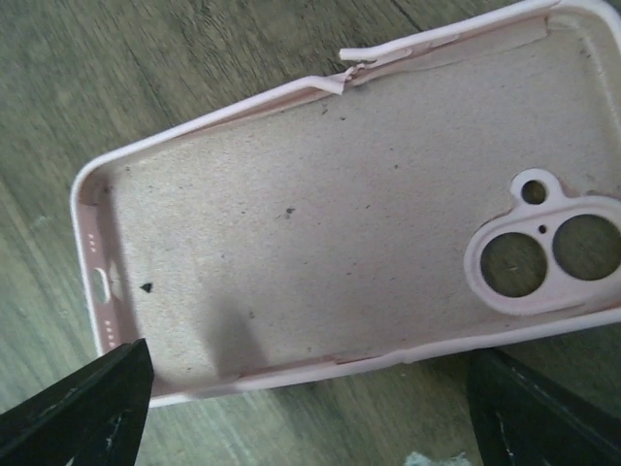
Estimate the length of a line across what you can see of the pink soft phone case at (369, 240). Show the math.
Physical span ≈ 8.2 cm
Edge pixels: (337, 73), (393, 364)
Apparent span = √((393 - 337)² + (364 - 73)²) = 296 px
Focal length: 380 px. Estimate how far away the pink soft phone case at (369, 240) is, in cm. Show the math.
Distance = focal length × physical span / apparent span = 380 × 8.2 / 296 = 10.5 cm
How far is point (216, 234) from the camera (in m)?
0.116
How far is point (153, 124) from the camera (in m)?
0.121
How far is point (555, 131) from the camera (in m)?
0.095
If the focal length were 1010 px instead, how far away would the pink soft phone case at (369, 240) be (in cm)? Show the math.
Distance = focal length × physical span / apparent span = 1010 × 8.2 / 296 = 28.0 cm
